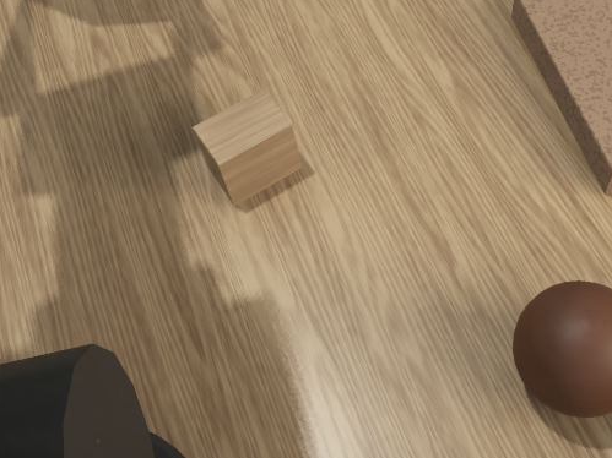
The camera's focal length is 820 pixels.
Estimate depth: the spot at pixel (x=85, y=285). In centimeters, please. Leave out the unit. 48.5
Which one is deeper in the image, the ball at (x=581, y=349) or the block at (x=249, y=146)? block
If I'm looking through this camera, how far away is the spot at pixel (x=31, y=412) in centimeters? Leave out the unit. 25.6
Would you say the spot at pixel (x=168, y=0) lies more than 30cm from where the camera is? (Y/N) Y
